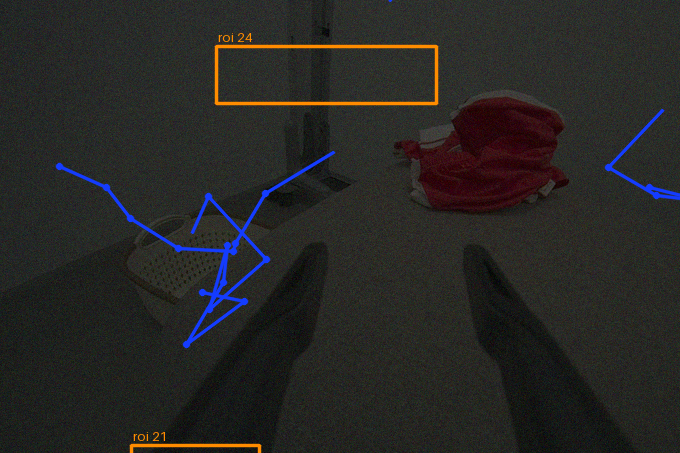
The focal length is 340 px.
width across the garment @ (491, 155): 18.0 cm.
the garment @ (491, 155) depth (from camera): 37.7 cm.
